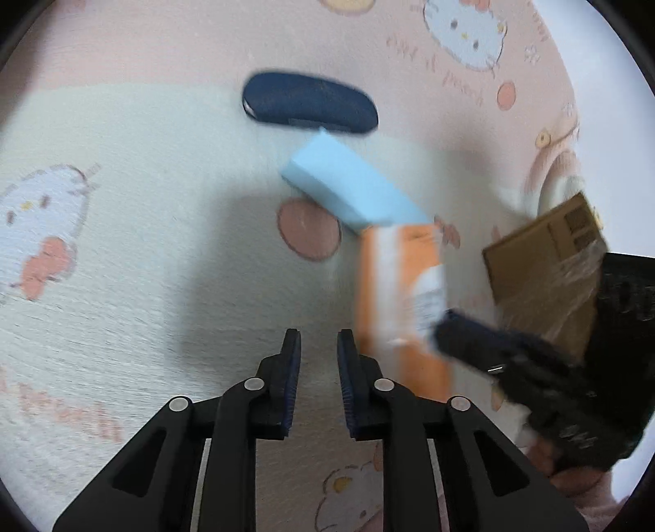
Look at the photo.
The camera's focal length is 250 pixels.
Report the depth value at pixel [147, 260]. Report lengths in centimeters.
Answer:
14.3 centimeters, roughly.
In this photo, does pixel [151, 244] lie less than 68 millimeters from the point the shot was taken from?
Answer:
Nope
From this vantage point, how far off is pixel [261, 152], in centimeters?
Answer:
I'd estimate 21.3 centimeters.
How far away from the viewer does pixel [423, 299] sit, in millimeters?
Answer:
About 132 millimeters from the camera.
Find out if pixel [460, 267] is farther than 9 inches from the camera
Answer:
Yep
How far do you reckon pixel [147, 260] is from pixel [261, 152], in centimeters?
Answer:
Around 14.0 centimeters, point to point.
